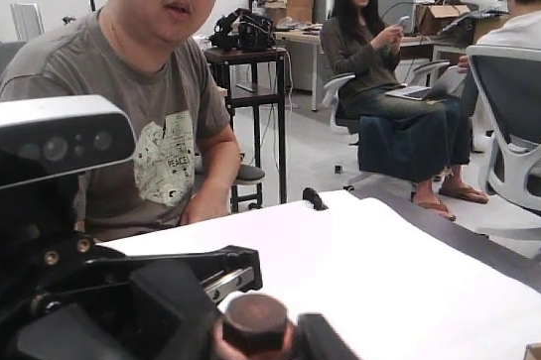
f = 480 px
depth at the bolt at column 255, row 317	11 cm
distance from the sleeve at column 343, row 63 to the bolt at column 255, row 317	267 cm
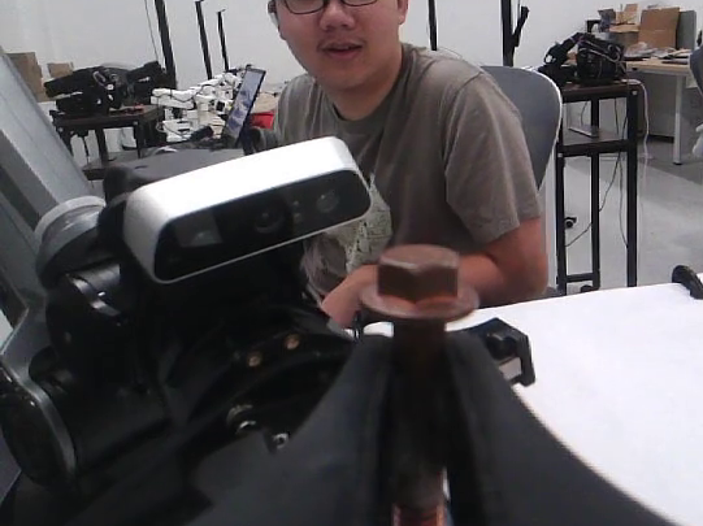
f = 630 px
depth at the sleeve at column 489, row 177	77 cm
